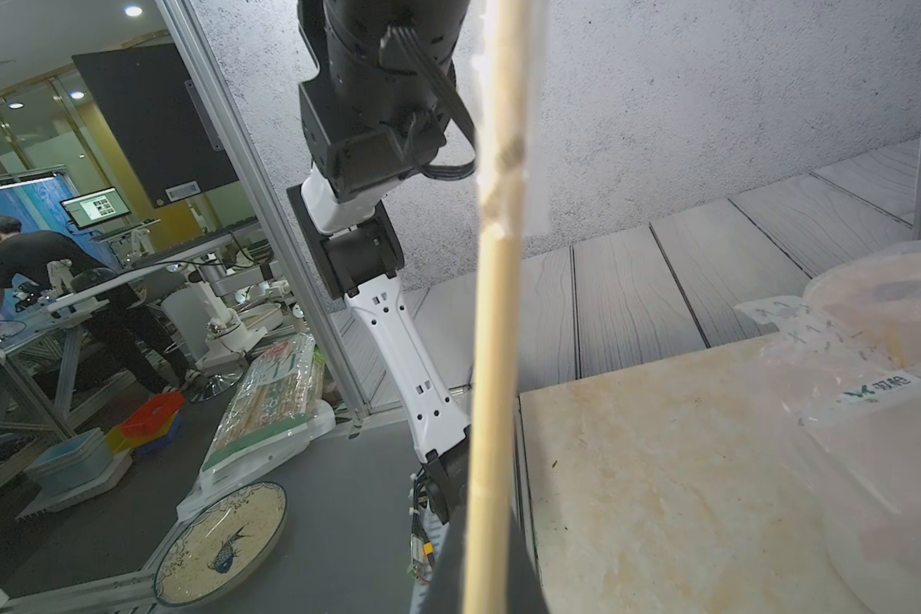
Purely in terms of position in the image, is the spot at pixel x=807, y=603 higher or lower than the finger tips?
Lower
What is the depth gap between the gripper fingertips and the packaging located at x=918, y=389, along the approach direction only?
Approximately 12.7cm
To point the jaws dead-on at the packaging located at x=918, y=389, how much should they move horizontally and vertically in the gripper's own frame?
Right 24.7cm, down 7.4cm
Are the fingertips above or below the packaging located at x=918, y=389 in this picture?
Below
